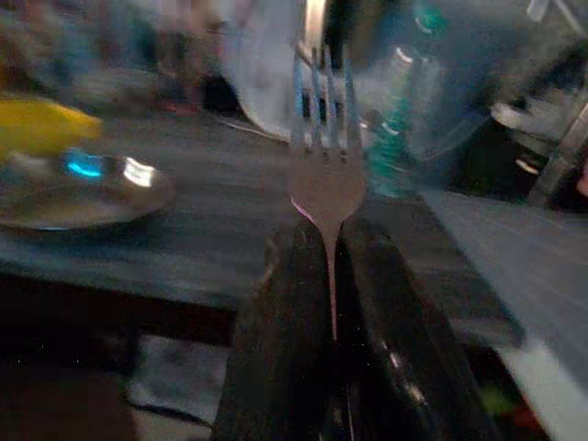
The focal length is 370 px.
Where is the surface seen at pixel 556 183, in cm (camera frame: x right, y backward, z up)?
(38.4, -53.5, 4.4)

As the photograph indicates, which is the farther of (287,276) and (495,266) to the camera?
(495,266)

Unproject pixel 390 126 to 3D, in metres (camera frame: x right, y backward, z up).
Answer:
(0.121, -0.457, 0.108)

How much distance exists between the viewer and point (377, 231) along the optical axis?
0.083 metres

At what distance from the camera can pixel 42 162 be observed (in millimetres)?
363

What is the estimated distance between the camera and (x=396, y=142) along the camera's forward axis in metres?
0.466

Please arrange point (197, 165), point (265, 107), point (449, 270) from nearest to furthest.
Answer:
point (449, 270) → point (197, 165) → point (265, 107)

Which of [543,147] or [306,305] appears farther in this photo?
[543,147]

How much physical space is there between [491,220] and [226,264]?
367 millimetres

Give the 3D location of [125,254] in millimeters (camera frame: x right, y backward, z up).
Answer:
(-132, -293, -33)

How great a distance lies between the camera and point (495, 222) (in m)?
0.484

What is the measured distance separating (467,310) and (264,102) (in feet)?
1.483

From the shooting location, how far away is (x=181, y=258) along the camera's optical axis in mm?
300

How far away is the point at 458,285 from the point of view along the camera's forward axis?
332 millimetres

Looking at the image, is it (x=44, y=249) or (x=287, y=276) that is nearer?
(x=287, y=276)

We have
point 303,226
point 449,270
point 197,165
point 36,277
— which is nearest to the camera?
point 303,226

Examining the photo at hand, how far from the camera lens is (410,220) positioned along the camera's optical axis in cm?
44.2

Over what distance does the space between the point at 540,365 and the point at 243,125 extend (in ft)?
1.769

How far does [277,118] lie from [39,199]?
0.371 metres

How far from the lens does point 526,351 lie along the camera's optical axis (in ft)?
0.902

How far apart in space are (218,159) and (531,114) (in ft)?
1.663

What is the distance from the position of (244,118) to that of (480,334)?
552 millimetres

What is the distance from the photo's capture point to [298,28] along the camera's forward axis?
0.621m
